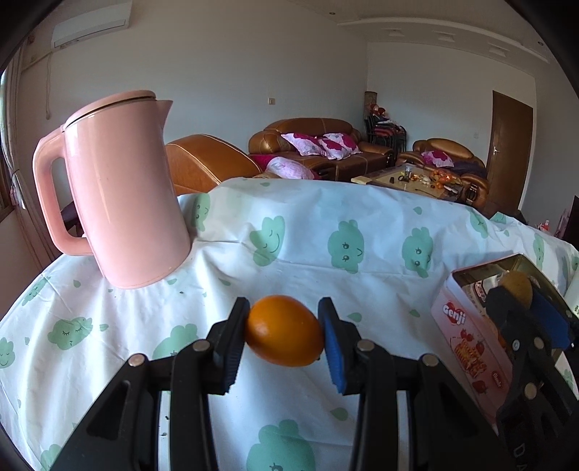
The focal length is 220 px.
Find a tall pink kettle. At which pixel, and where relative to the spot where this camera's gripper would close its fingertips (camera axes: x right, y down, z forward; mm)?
(123, 192), offset (-159, -90, 45)

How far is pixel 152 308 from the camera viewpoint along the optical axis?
19.2 cm

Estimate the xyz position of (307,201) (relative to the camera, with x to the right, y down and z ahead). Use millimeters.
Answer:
(31, -58, 273)

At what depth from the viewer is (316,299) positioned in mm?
206

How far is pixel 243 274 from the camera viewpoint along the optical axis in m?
0.23

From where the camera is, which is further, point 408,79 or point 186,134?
point 408,79

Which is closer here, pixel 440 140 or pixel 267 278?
pixel 267 278

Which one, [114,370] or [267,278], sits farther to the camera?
[267,278]

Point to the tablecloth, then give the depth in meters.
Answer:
(326, 236), 0.263 meters

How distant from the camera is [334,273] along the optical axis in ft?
0.78

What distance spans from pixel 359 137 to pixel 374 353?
3.95m

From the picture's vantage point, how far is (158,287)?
22.0 centimetres

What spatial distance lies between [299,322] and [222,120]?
253.5 centimetres

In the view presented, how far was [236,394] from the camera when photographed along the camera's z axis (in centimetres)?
12.9

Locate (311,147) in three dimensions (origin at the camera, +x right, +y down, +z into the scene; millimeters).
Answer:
(306, -1059, 2165)

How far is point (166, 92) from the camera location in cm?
152.3

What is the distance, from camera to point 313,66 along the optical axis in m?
2.46

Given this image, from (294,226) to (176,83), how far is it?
2.29 m

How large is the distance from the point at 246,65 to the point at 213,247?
8.827 feet
